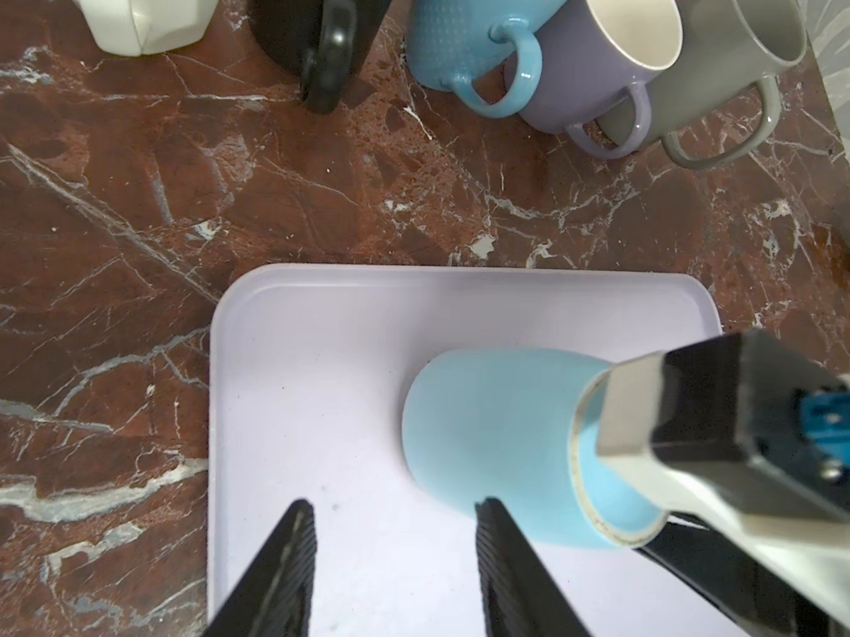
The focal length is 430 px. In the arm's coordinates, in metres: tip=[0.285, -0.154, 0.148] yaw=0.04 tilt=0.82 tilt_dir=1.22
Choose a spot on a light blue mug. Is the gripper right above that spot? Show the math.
Light blue mug: at (502, 410)
Spot straight below the gripper: (291, 463)
Offset right in the picture ~ 0.069 m
Offset up in the picture ~ 0.023 m
Picture right, in the arm's axes = (cos(yaw), sin(yaw)) = (cos(0.04), sin(0.04)) = (0.999, 0.040)
Picture up, in the arm's axes = (-sin(yaw), cos(yaw)) = (-0.040, 0.999)
Move = offset right * picture right + offset up * picture up = 0.069 * (0.999, 0.040) + 0.023 * (-0.040, 0.999) = (0.068, 0.026) m
New position = tip + move = (0.285, -0.154) + (0.068, 0.026) = (0.353, -0.128) m
Length of the move = sqrt(0.068**2 + 0.026**2) = 0.073 m
Lined up (within 0.02 m)? 0.073 >= 0.02, so no
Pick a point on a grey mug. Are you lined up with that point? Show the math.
Grey mug: at (743, 26)
Spot straight below the gripper: (291, 463)
Offset right in the picture ~ 0.239 m
Offset up in the picture ~ 0.233 m
Picture right, in the arm's axes = (cos(yaw), sin(yaw)) = (cos(0.04), sin(0.04)) = (0.999, 0.040)
Picture up, in the arm's axes = (-sin(yaw), cos(yaw)) = (-0.040, 0.999)
Move = offset right * picture right + offset up * picture up = 0.239 * (0.999, 0.040) + 0.233 * (-0.040, 0.999) = (0.229, 0.242) m
New position = tip + move = (0.285, -0.154) + (0.229, 0.242) = (0.514, 0.088) m
Length of the move = sqrt(0.229**2 + 0.242**2) = 0.333 m
Lined up (within 0.02 m)? 0.333 >= 0.02, so no
